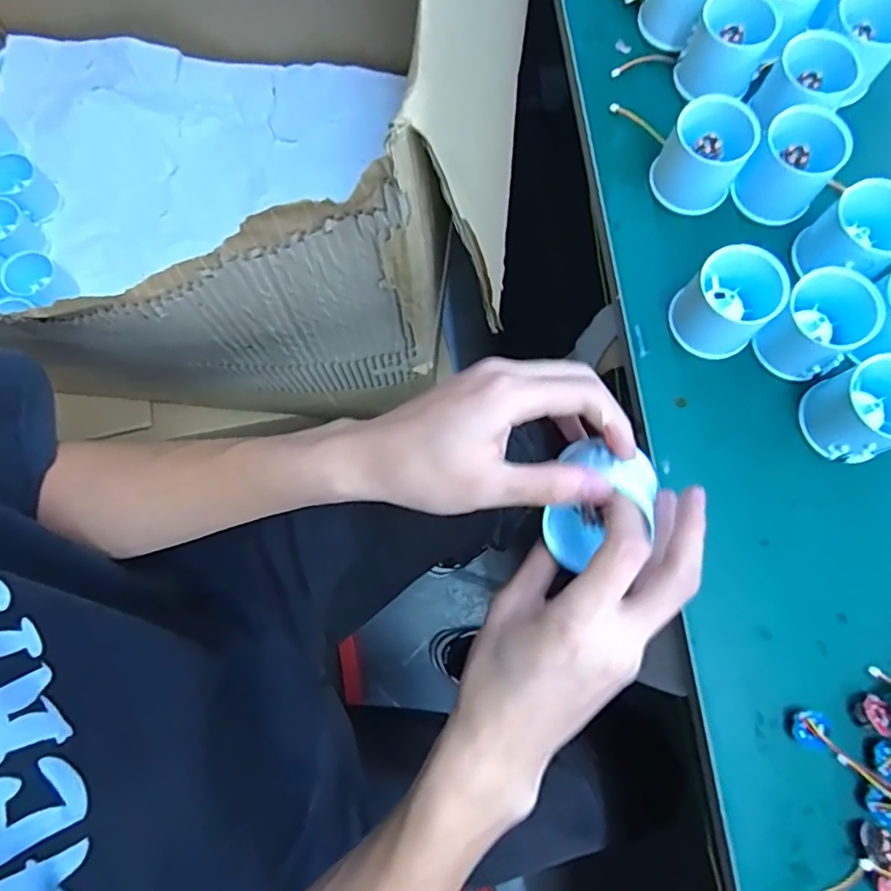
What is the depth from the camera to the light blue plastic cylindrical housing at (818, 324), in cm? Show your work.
Edge pixels: (762, 366), (871, 281)
True size parallel to the image plane ≈ 8.7 cm
Size in the image = √((871 - 762)² + (366 - 281)²) = 138 px
Focal length ≈ 610 px
Distance = focal length × true size / size in the image = 610 × 8.7 / 138 = 38.5 cm
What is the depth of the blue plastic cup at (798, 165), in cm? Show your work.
Edge pixels: (834, 112), (746, 217)
True size parallel to the image plane ≈ 9.3 cm
Size in the image = √((834 - 746)² + (217 - 112)²) = 137 px
Distance = focal length × true size / size in the image = 610 × 9.3 / 137 = 41.4 cm
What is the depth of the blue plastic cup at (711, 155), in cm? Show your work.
Edge pixels: (736, 98), (671, 212)
True size parallel to the image plane ≈ 8.8 cm
Size in the image = √((736 - 671)² + (212 - 98)²) = 131 px
Distance = focal length × true size / size in the image = 610 × 8.8 / 131 = 41.0 cm
